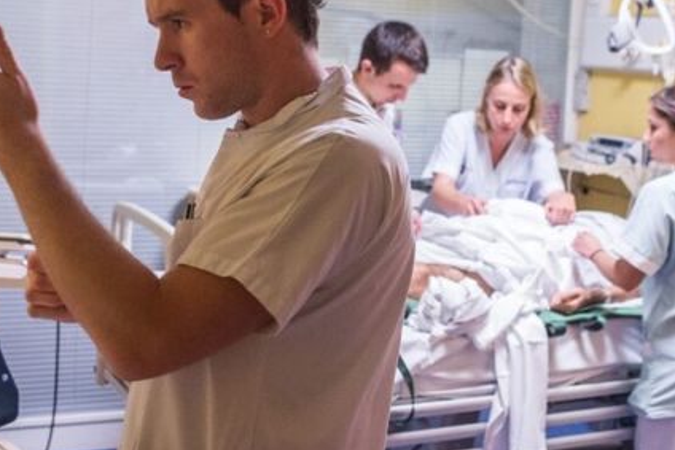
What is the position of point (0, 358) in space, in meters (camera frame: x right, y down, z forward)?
(-0.43, 0.17, 1.56)

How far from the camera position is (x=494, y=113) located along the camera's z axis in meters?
3.76

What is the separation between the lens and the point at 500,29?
15.2 ft

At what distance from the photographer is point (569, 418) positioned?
301cm

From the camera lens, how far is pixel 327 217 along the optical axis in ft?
4.07

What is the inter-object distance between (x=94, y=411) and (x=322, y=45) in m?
1.50

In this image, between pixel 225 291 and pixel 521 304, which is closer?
pixel 225 291

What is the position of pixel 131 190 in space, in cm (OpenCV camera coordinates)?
(-70, -12, 409)

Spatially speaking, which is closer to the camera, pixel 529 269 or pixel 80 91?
pixel 529 269

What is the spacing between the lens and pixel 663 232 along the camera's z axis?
9.47 feet

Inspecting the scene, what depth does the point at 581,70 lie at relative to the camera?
4.69 meters

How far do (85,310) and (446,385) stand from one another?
1.87 metres

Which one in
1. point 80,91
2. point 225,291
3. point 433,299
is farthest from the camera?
point 80,91

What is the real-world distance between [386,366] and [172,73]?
41cm

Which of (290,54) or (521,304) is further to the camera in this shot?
(521,304)

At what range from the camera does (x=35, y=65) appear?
12.8 ft

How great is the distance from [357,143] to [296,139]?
7cm

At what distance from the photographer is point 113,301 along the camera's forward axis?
3.78ft

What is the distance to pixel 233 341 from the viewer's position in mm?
1212

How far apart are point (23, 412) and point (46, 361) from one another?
20 centimetres

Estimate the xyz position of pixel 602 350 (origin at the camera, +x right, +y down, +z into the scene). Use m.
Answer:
(0.69, 0.33, 3.13)

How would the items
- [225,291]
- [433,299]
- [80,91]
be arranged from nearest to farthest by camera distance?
[225,291], [433,299], [80,91]

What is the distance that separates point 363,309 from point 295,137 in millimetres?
203
